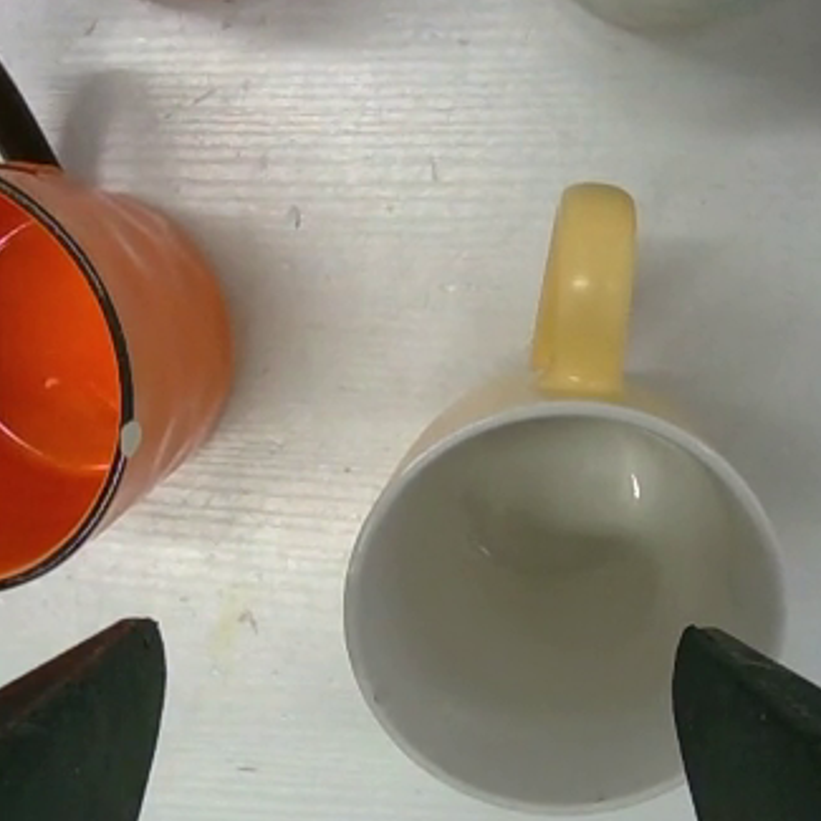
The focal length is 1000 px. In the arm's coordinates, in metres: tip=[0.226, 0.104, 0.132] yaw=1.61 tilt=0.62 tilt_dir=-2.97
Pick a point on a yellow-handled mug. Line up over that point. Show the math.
Yellow-handled mug: pixel (557, 529)
Where the gripper would land: (469, 461)
Gap right in the picture ≈ 0.025 m
Gap up in the picture ≈ -0.019 m
Picture right, in the arm's axes = (cos(yaw), sin(yaw)) = (cos(1.61), sin(1.61)) = (-0.039, 0.999)
Picture up, in the arm's axes = (-sin(yaw), cos(yaw)) = (-0.999, -0.039)
Move = gap right · picture right + gap up · picture up = 0.025 · (-0.039, 0.999) + (-0.019) · (-0.999, -0.039) = (0.018, 0.026) m
Goal = tip + move = (0.226, 0.104) + (0.018, 0.026) = (0.244, 0.130) m
Length of the move = √(0.018² + 0.026²) = 0.032 m
Lined up before the move (within 0.02 m)? 0.032 ≥ 0.02, so no
